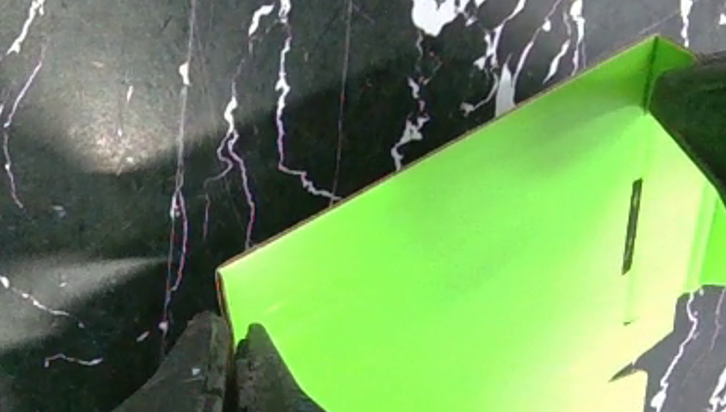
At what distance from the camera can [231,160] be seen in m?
0.180

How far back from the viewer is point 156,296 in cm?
18.0

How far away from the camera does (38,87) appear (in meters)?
0.150

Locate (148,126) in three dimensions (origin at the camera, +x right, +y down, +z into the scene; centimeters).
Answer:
(-4.5, -1.7, 16.6)

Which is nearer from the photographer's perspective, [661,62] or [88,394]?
[88,394]

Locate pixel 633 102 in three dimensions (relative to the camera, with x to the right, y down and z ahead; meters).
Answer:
(0.065, -0.025, 0.210)

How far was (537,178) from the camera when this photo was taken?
20.0 centimetres

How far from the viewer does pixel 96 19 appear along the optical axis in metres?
0.152

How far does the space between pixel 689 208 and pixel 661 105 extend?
0.196ft

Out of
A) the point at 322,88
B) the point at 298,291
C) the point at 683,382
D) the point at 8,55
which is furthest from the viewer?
the point at 683,382

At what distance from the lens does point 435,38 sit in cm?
20.1

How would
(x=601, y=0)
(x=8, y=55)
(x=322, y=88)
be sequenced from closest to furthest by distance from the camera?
(x=8, y=55)
(x=322, y=88)
(x=601, y=0)

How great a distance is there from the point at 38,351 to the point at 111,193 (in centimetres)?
3.9

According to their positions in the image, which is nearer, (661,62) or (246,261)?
(246,261)

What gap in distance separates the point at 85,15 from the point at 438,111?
9.4cm

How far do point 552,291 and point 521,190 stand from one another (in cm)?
4.0

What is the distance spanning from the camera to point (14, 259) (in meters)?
0.158

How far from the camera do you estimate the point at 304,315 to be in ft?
0.553

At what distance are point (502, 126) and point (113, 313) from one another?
9.6 centimetres

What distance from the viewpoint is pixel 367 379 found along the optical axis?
190 mm

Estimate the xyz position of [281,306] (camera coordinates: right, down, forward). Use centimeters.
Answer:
(-1.7, 2.0, 16.3)

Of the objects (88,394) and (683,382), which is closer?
(88,394)

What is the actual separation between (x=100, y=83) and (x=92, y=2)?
0.052ft
